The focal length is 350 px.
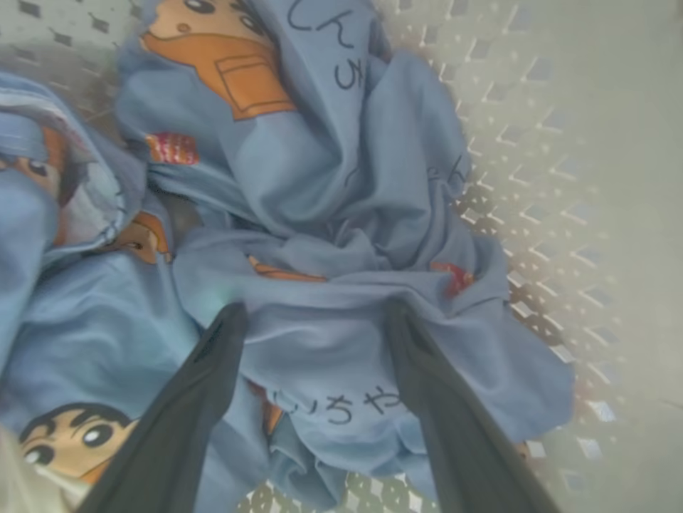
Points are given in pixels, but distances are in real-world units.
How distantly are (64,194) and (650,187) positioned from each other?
0.285 meters

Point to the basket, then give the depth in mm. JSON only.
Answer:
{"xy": [546, 179], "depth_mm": 186}

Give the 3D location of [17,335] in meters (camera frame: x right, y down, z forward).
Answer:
(-0.095, 0.023, 0.097)

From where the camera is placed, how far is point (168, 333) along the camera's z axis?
0.360 ft

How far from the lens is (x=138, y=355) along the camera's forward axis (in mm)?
106

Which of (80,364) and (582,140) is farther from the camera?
(582,140)

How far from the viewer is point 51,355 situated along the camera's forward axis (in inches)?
3.84

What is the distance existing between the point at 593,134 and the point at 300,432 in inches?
8.10

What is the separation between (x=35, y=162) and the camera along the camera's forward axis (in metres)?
0.097

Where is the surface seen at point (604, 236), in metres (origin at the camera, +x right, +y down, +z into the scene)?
(0.146, -0.011, 0.198)

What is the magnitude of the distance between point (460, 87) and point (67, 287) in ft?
0.585

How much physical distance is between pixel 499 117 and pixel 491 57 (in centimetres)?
2.9

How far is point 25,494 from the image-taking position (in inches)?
3.65

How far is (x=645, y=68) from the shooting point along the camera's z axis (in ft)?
0.628

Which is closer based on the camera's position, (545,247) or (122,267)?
(122,267)

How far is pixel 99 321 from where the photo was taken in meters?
0.103

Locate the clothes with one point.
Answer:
(311,199)

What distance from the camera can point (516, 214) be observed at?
184 mm
